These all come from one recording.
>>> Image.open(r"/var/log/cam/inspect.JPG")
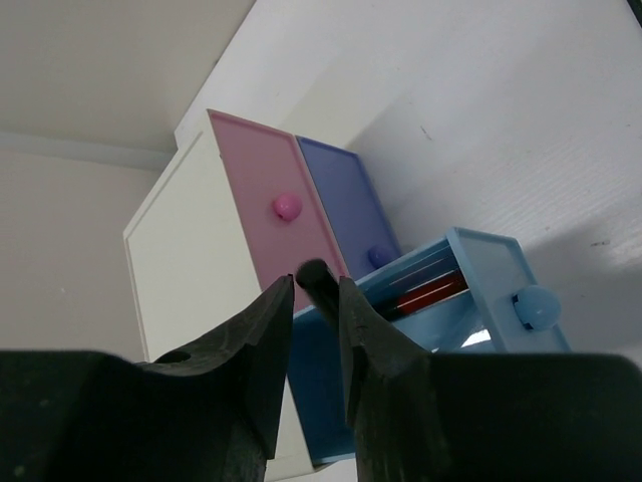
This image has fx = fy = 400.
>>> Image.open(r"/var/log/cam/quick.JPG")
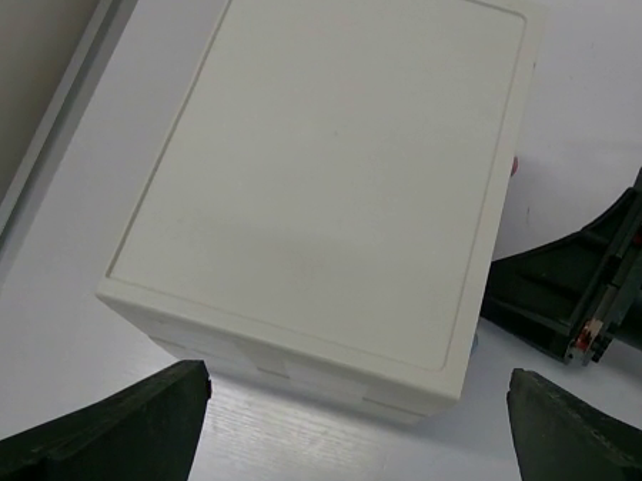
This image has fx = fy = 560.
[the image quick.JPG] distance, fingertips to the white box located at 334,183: 0.146m
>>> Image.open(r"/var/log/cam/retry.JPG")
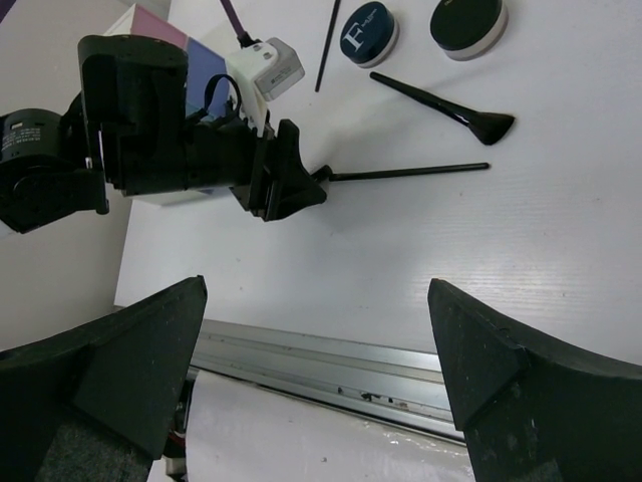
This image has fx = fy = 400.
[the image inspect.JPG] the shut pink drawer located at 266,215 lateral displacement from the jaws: left 0.035m
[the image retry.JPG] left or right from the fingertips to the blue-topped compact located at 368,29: right
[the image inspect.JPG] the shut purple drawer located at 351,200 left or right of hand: right
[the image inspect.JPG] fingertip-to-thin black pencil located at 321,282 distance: 0.005m
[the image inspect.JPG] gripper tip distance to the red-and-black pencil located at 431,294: 0.096m
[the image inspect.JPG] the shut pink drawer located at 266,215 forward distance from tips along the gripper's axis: 0.091m
